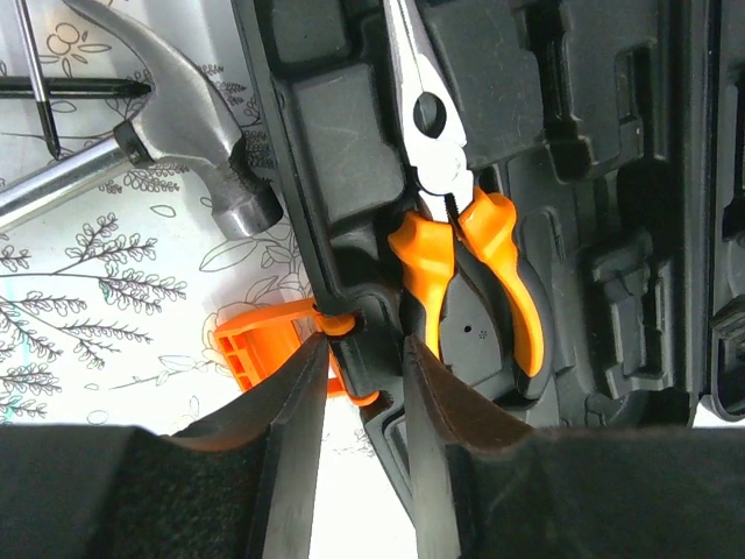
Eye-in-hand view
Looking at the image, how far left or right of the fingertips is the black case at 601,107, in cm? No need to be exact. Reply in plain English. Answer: It's 8 centimeters to the right.
